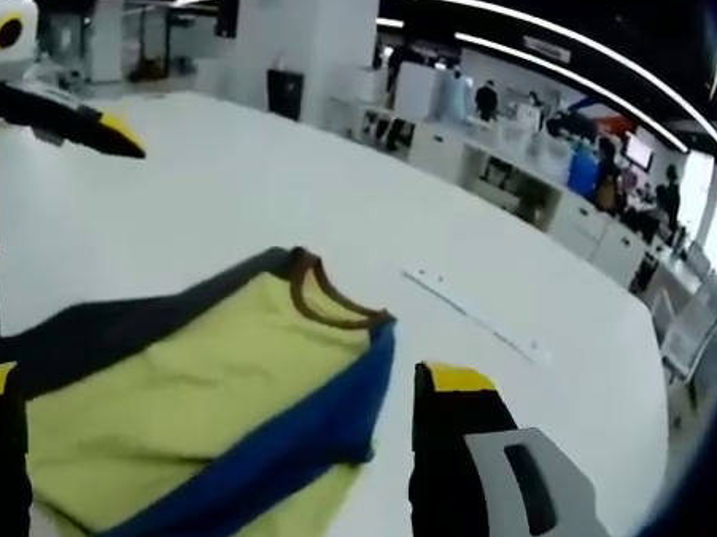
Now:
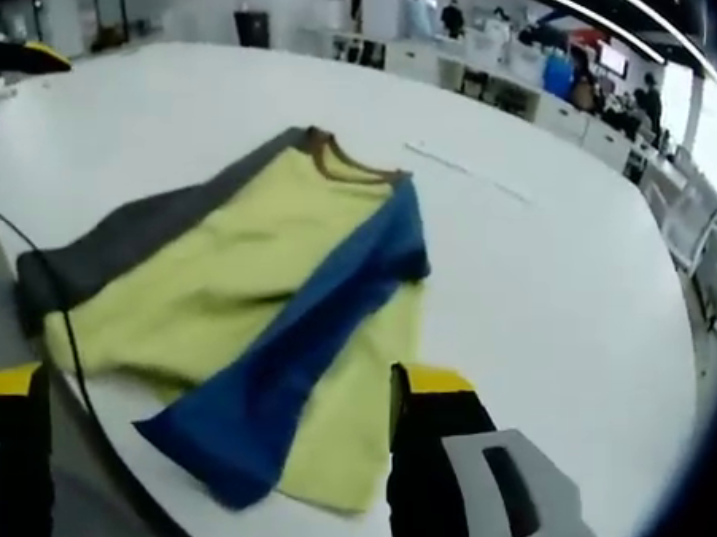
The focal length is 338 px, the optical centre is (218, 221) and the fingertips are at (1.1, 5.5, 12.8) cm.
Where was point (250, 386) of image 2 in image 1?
out of view
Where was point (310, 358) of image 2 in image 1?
[205, 534]
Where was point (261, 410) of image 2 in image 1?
out of view
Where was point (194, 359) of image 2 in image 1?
[94, 507]
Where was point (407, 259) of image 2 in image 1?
[351, 440]
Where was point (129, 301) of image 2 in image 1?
[50, 423]
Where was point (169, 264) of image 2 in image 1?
[94, 394]
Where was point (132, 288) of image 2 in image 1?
[55, 410]
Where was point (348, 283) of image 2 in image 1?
[276, 461]
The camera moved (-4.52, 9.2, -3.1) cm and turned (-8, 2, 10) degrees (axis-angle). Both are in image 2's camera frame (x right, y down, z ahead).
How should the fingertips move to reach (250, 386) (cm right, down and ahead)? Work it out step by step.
Match in image 1: out of view, so can't triangulate
Estimated depth ≈ 18.3 cm
Right of the camera ≈ 1.9 cm
Down from the camera ≈ 9.8 cm
From the fingertips = (right, down, depth) − fingertips = (1.9, 9.8, 18.3) − (1.1, 5.5, 12.8) = (0.8, 4.3, 5.5) cm
Would the fingertips close on that exact spot? no
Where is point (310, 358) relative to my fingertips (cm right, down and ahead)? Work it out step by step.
Match in image 1: (205, 534)
Lens distortion: too large to triangulate
Estimated depth ≈ 20.2 cm
Right of the camera ≈ 6.0 cm
Down from the camera ≈ 8.9 cm
From the fingertips = (right, down, depth) − fingertips = (6.0, 8.9, 20.2) − (1.1, 5.5, 12.8) = (4.9, 3.4, 7.4) cm
Would the fingertips close on that exact spot? no
